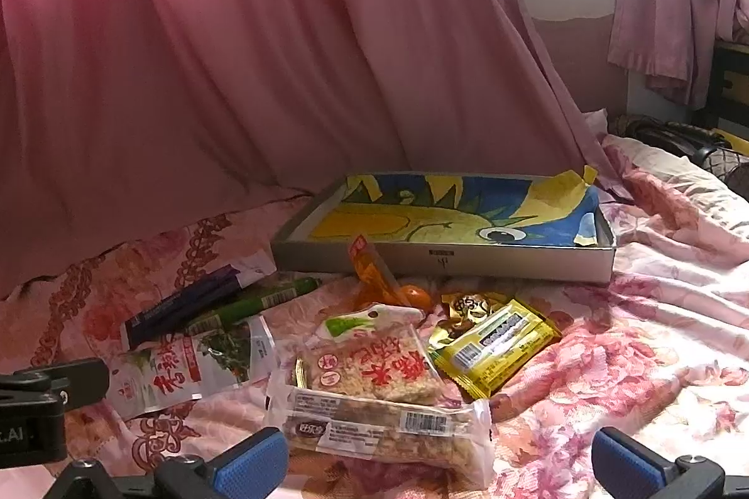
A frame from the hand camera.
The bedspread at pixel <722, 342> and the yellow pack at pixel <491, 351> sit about 23.0 cm from each other.
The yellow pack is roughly 5.2 cm across.
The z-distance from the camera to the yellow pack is 37.4 cm.
